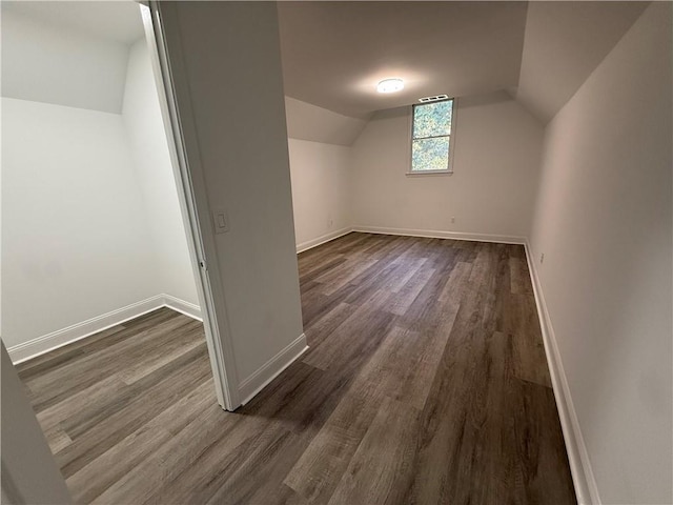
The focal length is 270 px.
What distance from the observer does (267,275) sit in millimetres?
1657

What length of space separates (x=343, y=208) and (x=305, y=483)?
16.6 ft

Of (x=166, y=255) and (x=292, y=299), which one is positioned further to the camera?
(x=166, y=255)

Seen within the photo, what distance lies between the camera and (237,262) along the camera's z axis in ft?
4.80

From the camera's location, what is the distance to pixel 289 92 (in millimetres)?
3131

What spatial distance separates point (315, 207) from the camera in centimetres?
503

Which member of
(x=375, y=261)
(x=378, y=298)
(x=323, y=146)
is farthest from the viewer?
(x=323, y=146)

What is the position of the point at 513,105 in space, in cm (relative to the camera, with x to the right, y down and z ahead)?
(276, -229, 421)

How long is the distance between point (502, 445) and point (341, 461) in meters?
0.77

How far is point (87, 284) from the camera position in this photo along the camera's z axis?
237 centimetres

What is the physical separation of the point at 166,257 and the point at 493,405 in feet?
9.52

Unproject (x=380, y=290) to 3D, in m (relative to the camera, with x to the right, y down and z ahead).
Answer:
(0.49, 0.43, 3.05)

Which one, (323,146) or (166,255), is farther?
(323,146)

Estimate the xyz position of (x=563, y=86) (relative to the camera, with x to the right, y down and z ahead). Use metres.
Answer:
(1.82, -1.33, 2.17)

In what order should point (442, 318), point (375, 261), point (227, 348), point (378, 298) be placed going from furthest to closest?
point (375, 261)
point (378, 298)
point (442, 318)
point (227, 348)

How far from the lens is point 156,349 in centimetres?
215

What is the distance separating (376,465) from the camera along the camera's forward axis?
1.24 meters

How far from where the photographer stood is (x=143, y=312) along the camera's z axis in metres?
2.75

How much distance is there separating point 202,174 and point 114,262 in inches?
77.9

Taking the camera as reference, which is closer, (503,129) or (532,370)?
(532,370)

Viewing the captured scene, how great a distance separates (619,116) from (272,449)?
7.32 feet

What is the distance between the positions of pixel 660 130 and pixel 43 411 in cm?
315

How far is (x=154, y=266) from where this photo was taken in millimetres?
2781
